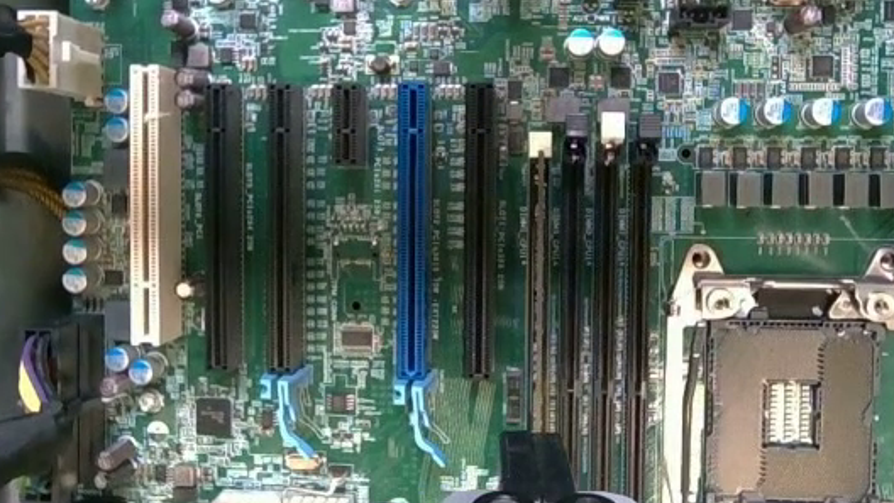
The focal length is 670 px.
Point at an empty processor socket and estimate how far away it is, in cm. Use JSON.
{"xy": [784, 403], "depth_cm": 20.4}
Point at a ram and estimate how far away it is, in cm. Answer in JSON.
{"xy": [539, 293], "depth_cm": 20.7}
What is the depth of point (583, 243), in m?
0.205
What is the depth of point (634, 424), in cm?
20.6
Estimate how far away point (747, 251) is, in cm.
20.4
